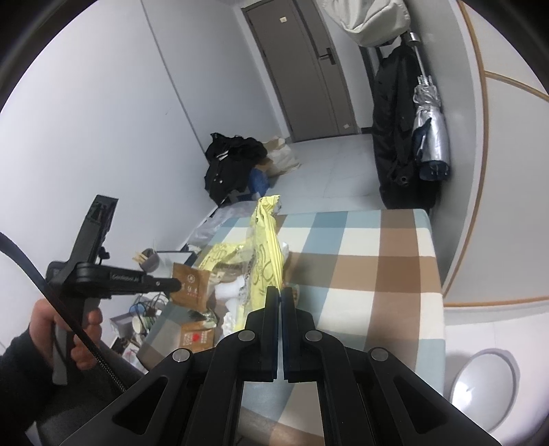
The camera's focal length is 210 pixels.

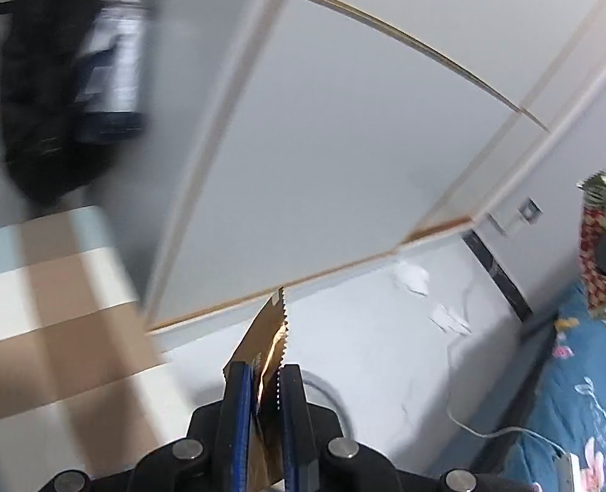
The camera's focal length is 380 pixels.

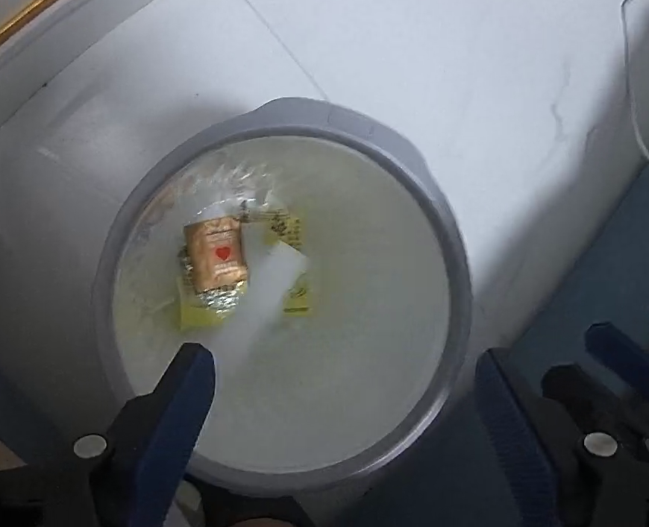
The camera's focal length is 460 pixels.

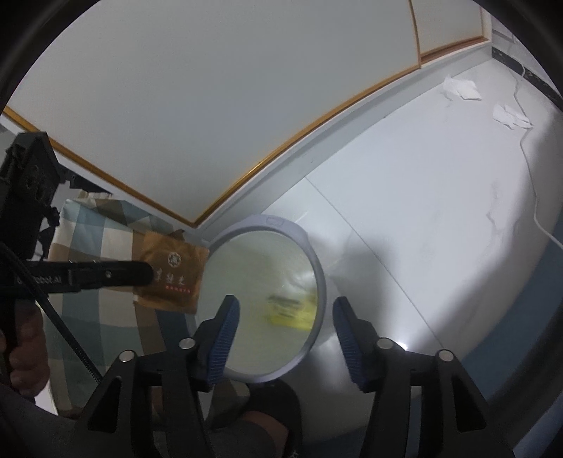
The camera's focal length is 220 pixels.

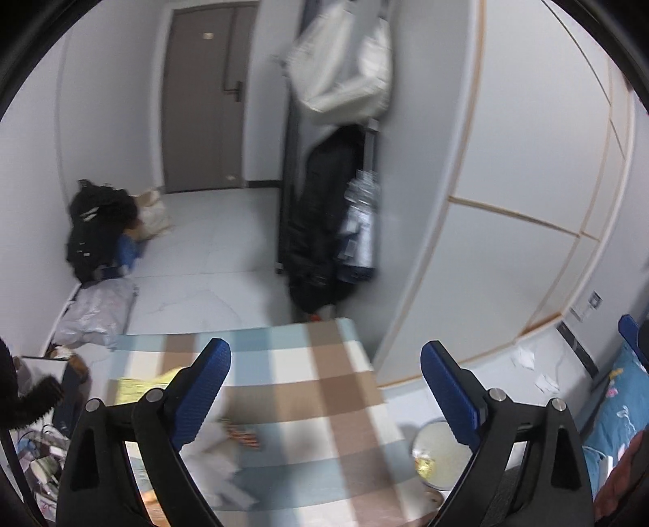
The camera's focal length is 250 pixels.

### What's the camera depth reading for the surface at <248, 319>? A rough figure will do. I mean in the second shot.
83 centimetres

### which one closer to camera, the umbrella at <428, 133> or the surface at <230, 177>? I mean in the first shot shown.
the umbrella at <428, 133>

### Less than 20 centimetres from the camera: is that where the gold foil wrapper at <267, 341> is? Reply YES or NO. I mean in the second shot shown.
YES

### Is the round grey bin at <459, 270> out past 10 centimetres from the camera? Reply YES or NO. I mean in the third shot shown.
YES

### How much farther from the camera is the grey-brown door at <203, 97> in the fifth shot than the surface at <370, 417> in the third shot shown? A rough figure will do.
133 centimetres

